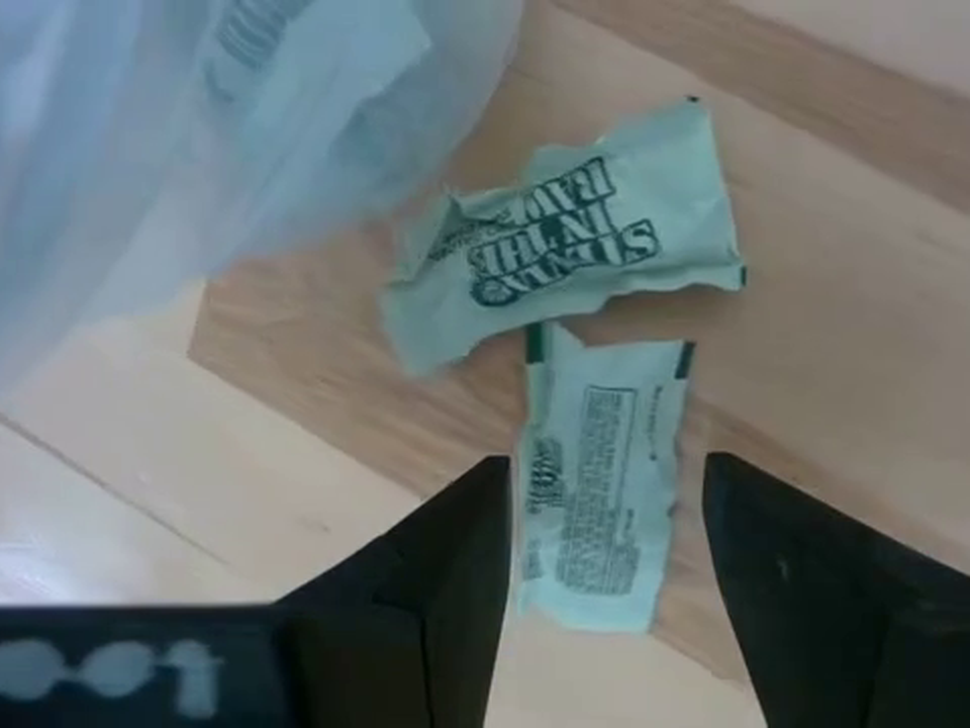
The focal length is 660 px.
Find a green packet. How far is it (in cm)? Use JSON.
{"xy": [611, 229], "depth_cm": 10.6}
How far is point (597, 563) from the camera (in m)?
0.128
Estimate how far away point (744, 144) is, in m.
0.104
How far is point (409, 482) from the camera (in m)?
0.139
